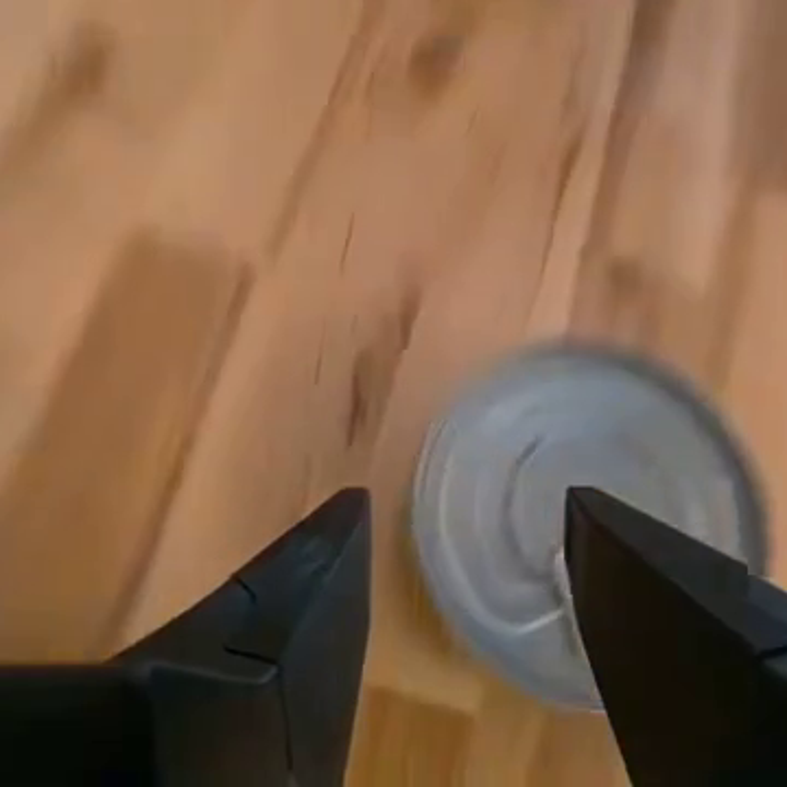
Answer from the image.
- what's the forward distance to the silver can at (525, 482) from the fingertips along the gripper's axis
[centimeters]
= 5.5
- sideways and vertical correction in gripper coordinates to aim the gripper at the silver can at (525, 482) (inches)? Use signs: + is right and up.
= (+0.6, -0.9)
